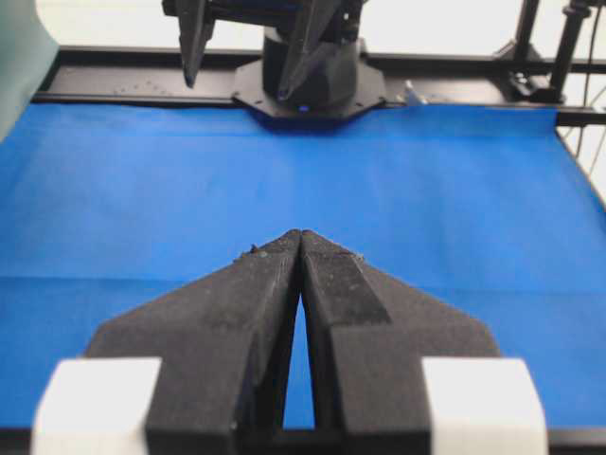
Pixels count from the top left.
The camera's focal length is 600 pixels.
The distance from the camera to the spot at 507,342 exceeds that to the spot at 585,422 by 5 centimeters.
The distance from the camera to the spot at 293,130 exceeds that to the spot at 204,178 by 9 centimeters.
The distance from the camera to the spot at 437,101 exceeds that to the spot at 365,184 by 15 centimeters.
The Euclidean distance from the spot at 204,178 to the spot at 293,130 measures 14 centimeters.
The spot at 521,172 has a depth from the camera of 61 centimeters.
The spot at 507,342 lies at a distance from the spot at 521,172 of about 25 centimeters.
